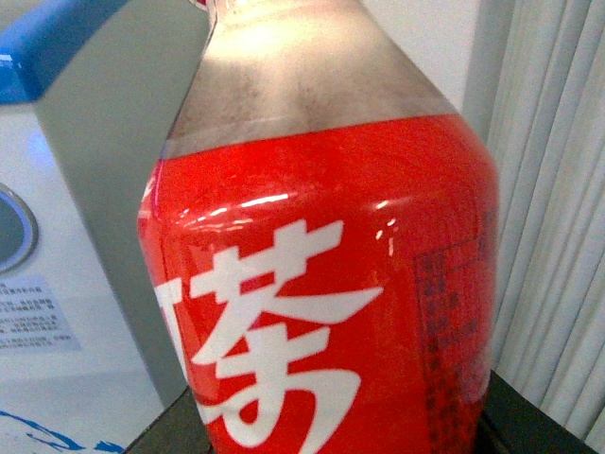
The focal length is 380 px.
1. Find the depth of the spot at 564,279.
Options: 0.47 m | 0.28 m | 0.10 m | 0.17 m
0.47 m
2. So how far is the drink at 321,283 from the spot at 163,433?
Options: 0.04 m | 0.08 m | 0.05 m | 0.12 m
0.04 m
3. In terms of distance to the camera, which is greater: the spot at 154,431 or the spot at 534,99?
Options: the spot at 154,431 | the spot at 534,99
the spot at 534,99
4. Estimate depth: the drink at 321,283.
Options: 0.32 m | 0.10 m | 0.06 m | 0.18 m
0.06 m
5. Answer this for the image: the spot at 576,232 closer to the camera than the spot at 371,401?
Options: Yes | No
No
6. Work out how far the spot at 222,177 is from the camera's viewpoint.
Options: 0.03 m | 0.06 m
0.06 m
